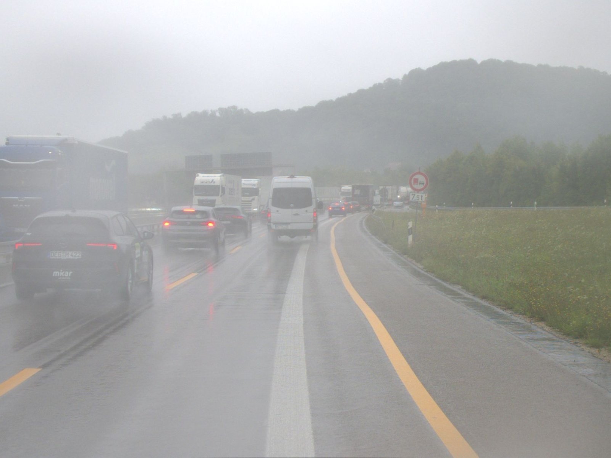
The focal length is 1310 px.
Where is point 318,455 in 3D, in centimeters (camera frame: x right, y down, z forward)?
(8, 137, 799)

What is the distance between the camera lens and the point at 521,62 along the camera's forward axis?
155ft

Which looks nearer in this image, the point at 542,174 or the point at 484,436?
the point at 484,436

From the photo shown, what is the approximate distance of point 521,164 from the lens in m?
47.5

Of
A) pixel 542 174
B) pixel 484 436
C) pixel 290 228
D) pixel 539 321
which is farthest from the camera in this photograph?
pixel 290 228

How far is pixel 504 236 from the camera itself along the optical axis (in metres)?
47.5

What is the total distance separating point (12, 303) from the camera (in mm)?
19037

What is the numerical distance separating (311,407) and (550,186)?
127 feet

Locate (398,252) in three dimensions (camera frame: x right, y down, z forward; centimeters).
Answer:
(342, 88, 4813)

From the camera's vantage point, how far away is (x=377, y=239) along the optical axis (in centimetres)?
4812

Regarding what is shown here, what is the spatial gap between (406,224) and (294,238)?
4.17 m

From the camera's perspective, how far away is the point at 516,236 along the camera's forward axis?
1877 inches

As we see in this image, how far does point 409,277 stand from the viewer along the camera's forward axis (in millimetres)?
47970

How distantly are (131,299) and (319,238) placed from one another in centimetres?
2899

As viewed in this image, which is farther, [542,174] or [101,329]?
[542,174]

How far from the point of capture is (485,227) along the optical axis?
47788 millimetres

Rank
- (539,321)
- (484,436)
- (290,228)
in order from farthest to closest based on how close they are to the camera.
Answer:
(290,228) → (539,321) → (484,436)

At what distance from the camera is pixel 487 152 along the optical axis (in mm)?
47616

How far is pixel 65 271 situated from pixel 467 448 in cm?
1158

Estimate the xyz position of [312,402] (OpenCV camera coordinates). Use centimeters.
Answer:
(6, 133, 1009)

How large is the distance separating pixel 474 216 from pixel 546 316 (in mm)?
29665

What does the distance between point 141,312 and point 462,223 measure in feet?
100

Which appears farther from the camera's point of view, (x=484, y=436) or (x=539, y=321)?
(x=539, y=321)
